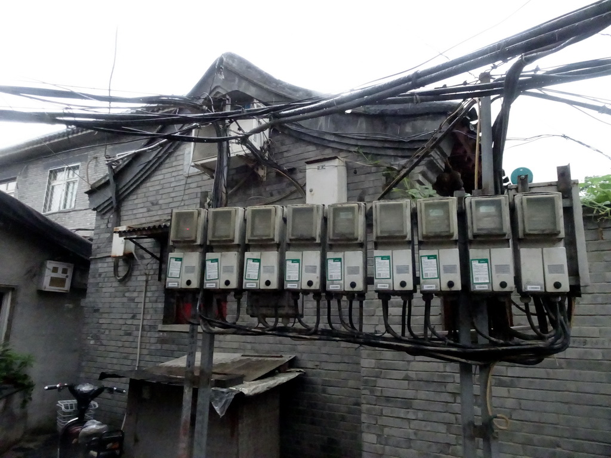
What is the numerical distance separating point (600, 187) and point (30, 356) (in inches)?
333

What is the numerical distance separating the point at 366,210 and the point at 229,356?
3656mm

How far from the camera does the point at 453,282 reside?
2.68 meters

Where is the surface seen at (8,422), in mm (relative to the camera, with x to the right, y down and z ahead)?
(-4931, 3216, 6582)

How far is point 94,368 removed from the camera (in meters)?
7.34

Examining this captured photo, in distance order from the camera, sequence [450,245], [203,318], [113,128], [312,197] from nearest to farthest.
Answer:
1. [450,245]
2. [203,318]
3. [113,128]
4. [312,197]

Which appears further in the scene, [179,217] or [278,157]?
[278,157]

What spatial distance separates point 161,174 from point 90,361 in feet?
12.3

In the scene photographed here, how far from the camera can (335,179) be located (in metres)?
5.38

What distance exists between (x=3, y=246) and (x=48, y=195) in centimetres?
508

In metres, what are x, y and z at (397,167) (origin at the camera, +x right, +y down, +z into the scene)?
(1.21, -0.82, 5.24)

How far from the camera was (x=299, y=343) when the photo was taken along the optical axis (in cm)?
548

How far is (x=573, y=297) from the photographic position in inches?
107

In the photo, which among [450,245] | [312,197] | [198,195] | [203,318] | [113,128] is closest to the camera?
[450,245]

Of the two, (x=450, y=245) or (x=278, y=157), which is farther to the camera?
(x=278, y=157)

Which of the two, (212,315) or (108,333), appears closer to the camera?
(212,315)

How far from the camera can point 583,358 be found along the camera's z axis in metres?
3.84

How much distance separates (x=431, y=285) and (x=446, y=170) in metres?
3.95

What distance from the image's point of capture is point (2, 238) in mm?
7594

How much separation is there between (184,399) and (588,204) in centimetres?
425

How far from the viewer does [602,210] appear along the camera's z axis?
12.8 ft

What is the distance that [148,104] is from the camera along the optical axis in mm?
4148

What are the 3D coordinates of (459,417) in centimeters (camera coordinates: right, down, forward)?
(163, 198, 418)
